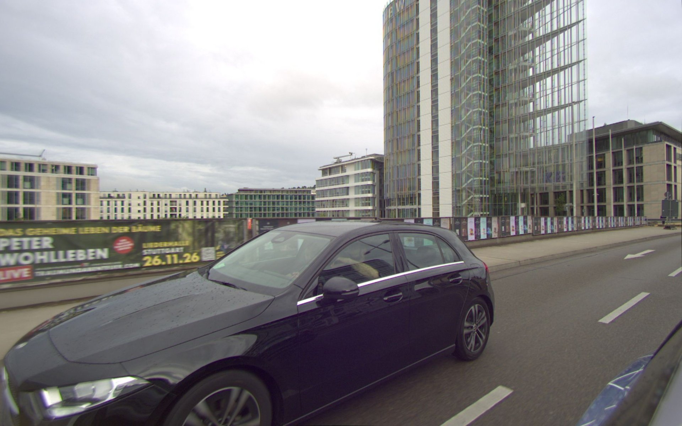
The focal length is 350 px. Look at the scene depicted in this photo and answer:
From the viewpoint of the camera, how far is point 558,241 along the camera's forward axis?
55.0ft

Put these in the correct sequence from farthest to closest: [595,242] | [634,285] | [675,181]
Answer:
1. [675,181]
2. [595,242]
3. [634,285]

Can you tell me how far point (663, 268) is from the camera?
380 inches

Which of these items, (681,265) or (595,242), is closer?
(681,265)

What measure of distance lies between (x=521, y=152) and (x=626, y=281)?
76.4m

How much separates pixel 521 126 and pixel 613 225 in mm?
51958

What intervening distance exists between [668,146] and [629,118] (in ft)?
55.4

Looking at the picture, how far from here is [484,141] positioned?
7646 cm

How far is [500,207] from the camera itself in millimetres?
79674

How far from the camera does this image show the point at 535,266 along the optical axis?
995 centimetres

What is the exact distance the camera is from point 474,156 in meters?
77.0

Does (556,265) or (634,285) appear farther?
(556,265)

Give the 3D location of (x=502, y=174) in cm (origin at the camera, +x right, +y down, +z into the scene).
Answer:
(3746, -753, 7946)

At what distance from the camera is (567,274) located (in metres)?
8.68

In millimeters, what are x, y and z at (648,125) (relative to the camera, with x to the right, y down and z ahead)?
(62410, -16009, 70529)

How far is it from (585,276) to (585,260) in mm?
3613

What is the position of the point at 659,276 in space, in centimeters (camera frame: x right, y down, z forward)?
(779, 157, 851)

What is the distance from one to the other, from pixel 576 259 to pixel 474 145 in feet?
232

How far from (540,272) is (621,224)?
1193 inches

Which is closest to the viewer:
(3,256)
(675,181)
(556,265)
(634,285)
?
(3,256)

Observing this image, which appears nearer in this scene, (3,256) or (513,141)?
(3,256)

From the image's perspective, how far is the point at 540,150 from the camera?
75.0 metres

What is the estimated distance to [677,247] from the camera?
15.6 meters
